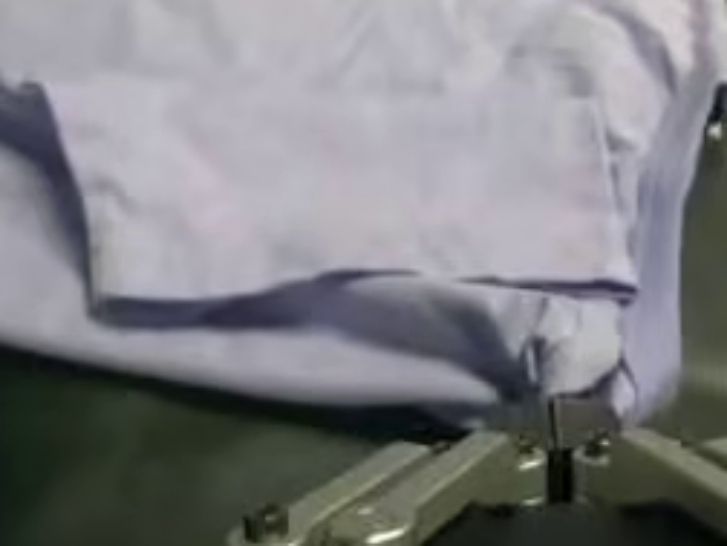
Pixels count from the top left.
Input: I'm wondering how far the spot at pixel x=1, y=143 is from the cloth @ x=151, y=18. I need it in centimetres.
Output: 7.3cm
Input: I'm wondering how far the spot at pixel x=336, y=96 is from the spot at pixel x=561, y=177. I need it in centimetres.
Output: 8.4cm
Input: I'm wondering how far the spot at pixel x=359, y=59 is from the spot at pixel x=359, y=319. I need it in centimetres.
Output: 11.5cm
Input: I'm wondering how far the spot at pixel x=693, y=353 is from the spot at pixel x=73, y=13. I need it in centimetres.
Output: 25.4cm
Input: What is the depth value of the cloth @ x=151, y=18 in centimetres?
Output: 35.9cm
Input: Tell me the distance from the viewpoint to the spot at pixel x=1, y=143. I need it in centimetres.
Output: 32.4cm
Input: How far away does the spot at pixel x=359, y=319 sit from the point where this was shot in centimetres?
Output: 27.0cm
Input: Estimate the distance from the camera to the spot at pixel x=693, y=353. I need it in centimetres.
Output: 27.2cm
